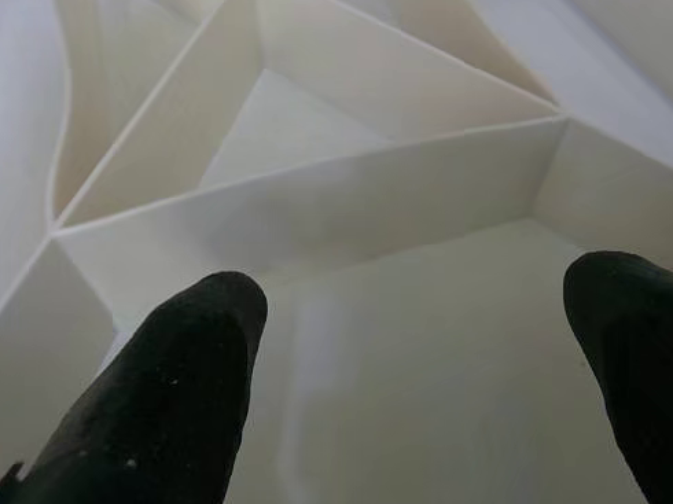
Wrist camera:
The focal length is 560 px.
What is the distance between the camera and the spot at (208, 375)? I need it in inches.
3in
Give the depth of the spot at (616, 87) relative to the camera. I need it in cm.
16cm
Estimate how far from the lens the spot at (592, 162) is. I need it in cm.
13cm
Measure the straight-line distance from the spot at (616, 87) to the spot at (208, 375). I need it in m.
0.15m
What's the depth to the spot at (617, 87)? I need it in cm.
16cm
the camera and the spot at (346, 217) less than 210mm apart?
Yes
